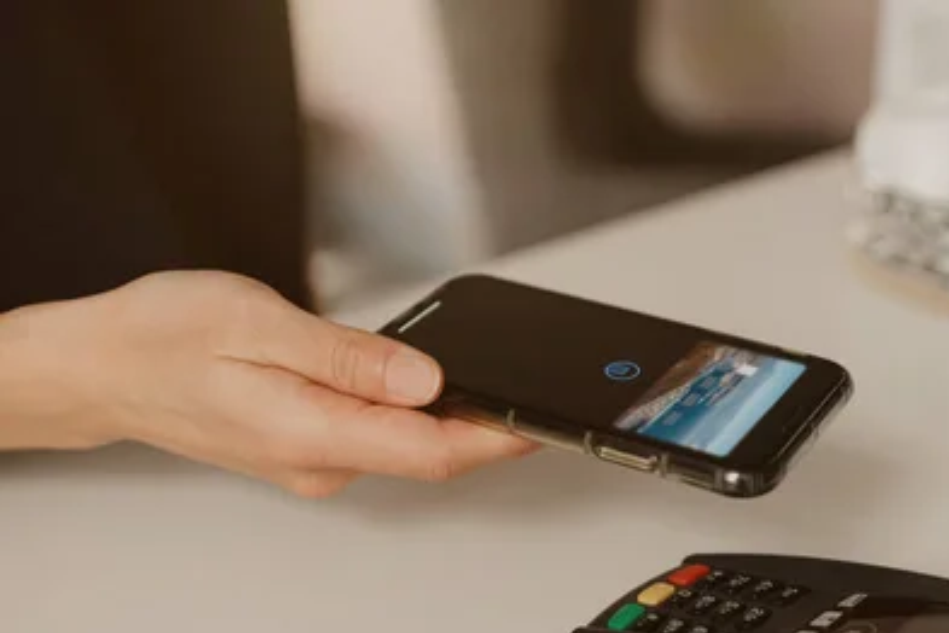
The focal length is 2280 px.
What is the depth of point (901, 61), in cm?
119.9
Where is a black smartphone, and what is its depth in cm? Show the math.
Position in the image: (624, 382)
Edges: (387, 324), (817, 431)
Span in the image = sqrt((817 - 387)^2 + (431 - 324)^2) = 443 px
True span: about 15.8 cm
Distance from the camera = focal length * true span / span in the image = 2280 * 15.8 / 443 = 81.3 cm
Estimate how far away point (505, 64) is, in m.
1.21
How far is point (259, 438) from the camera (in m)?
0.81
